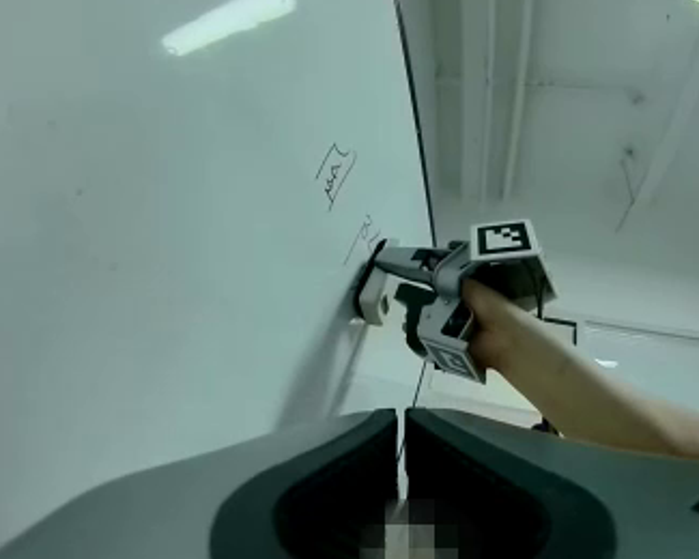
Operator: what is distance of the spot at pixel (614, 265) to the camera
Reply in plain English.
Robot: Relative to the camera, the spot at pixel (614, 265) sits at a depth of 2.01 m.
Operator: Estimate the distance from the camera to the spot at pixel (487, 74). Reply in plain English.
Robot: From where the picture was taken, the spot at pixel (487, 74) is about 1.68 m away.
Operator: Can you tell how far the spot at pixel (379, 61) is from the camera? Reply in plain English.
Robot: The scene depth at the spot at pixel (379, 61) is 0.34 m.
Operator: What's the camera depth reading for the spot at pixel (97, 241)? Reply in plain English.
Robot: From the viewpoint of this photo, the spot at pixel (97, 241) is 0.13 m away.
